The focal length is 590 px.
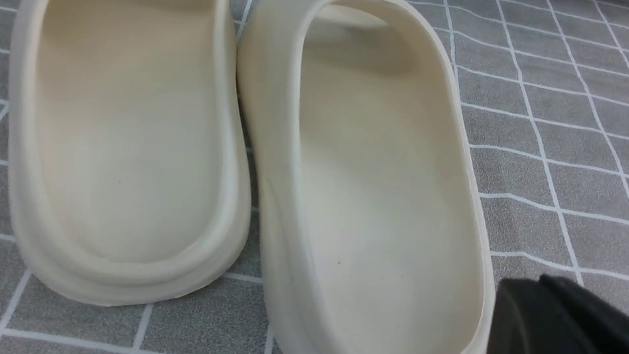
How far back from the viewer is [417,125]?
294 millimetres

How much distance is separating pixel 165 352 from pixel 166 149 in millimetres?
88

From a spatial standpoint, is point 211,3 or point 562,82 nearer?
point 211,3

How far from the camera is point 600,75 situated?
0.429 meters

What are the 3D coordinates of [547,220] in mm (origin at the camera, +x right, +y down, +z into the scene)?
(121, 23, 309)

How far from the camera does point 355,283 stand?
231 mm

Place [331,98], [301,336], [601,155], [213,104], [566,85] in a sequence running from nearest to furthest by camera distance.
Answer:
[301,336] < [213,104] < [331,98] < [601,155] < [566,85]

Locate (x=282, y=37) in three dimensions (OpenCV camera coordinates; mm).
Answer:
(-14, -62, 262)

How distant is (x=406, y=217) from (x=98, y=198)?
0.130 metres

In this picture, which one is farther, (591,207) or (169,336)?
(591,207)

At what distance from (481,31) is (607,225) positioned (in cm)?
18.8

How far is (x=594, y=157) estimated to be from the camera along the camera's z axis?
0.355m

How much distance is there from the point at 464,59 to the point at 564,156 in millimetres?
100

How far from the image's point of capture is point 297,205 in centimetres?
22.8

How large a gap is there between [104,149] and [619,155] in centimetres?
29.7

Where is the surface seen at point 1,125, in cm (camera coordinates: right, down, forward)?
(-14.9, -2.4, 28.0)

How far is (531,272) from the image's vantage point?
0.277 m

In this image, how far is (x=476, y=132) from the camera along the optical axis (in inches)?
13.82

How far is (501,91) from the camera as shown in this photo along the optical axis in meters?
0.390

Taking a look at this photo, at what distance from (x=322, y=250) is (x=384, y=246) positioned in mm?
28

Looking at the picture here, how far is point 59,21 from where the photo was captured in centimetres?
28.3

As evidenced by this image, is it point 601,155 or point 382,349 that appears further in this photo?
point 601,155

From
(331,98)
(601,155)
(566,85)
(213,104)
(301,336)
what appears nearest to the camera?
(301,336)
